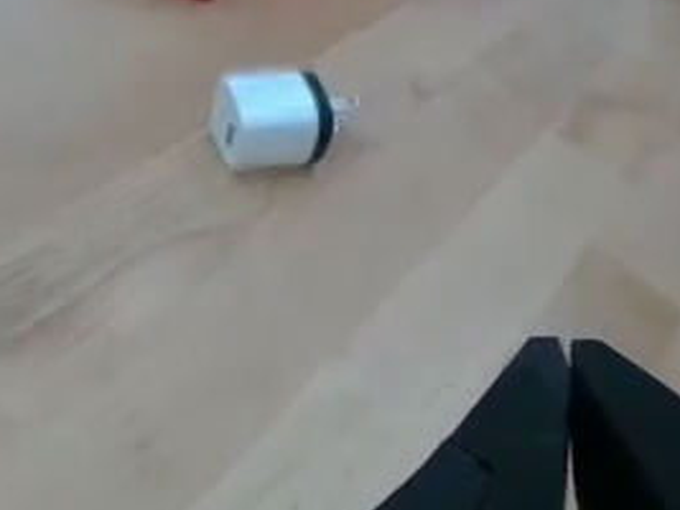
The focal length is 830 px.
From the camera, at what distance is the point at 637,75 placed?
1.378 ft

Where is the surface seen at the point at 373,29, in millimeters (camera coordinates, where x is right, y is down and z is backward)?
(16, -104, -381)

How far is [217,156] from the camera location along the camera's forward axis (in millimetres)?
306

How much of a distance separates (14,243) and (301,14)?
0.170 metres

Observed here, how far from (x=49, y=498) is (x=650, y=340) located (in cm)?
20.8

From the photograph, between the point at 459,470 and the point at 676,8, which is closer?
the point at 459,470

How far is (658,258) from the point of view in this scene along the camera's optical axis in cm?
33.3

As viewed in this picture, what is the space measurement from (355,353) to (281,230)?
0.052m

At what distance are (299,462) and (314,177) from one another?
0.369 feet

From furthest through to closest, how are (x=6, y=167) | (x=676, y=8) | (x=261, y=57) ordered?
1. (x=676, y=8)
2. (x=261, y=57)
3. (x=6, y=167)

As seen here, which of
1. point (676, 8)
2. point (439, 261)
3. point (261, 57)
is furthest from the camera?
point (676, 8)

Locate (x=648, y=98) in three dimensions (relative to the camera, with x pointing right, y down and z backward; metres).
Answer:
(0.161, -0.082, -0.410)

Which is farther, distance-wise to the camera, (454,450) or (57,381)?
(57,381)

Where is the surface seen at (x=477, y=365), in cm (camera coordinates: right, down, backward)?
(4.7, 3.7, -27.6)

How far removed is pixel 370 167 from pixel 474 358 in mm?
89

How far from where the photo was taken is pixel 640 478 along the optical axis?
0.228 feet

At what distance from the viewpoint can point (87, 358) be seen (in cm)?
24.6

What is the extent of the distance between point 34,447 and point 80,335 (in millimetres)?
35

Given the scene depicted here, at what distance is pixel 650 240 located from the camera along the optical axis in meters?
0.338

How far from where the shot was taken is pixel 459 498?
0.065 metres

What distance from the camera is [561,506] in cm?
6.4

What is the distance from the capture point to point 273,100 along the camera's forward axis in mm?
289

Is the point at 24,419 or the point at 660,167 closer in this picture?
the point at 24,419
